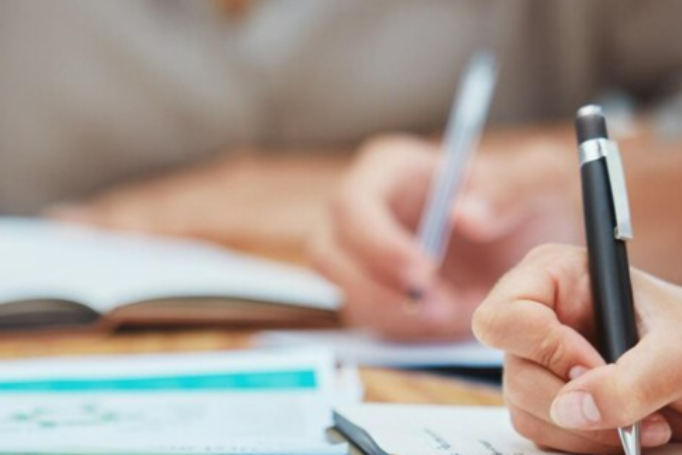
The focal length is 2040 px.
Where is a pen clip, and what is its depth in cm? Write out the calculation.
Pixel: (617, 190)
Edges: (606, 137), (626, 240)
Apparent size = sqrt((626 - 606)**2 + (240 - 137)**2) = 105 px
True size ~ 3.8 cm
Distance from the camera = focal length * true size / apparent size = 2040 * 3.8 / 105 = 73.8 cm
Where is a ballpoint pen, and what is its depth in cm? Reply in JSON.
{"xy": [606, 247], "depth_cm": 72.2}
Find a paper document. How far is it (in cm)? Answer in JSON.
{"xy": [41, 407], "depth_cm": 83.6}
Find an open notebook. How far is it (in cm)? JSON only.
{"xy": [113, 281], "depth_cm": 115.6}
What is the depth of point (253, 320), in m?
1.074
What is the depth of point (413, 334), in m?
1.042
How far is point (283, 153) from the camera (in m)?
1.580
